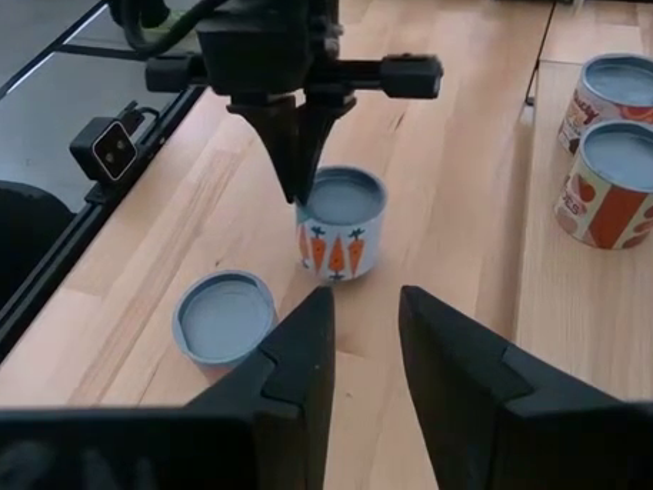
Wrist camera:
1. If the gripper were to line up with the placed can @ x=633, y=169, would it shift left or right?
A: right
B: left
A
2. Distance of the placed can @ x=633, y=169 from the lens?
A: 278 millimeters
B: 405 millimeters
A
